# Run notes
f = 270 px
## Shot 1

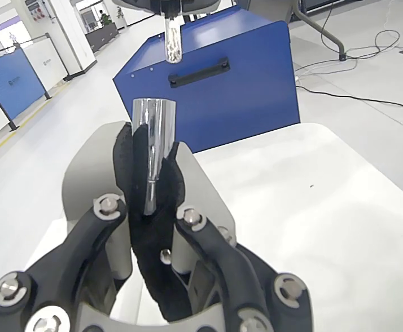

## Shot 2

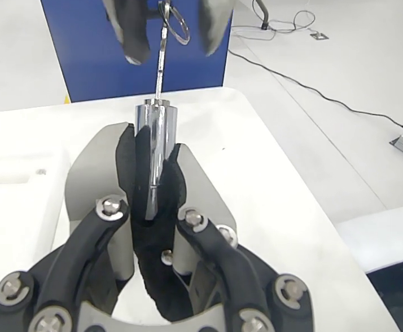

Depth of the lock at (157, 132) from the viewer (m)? 0.1 meters
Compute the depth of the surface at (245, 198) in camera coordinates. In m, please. 0.4 meters
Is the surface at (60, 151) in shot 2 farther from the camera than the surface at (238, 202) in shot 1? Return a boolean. False
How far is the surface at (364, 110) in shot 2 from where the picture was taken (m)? 1.7 meters
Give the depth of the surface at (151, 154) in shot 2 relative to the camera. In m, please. 0.1 meters
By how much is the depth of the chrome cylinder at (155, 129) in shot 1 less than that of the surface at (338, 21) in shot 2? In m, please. 2.6 meters
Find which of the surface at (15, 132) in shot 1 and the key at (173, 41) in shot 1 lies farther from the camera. The surface at (15, 132) in shot 1
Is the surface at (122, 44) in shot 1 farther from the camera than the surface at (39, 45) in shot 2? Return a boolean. True
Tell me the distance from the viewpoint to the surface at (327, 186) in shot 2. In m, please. 1.3 meters
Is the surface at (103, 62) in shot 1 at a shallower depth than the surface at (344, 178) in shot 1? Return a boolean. False
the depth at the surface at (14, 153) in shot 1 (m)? 3.0 meters
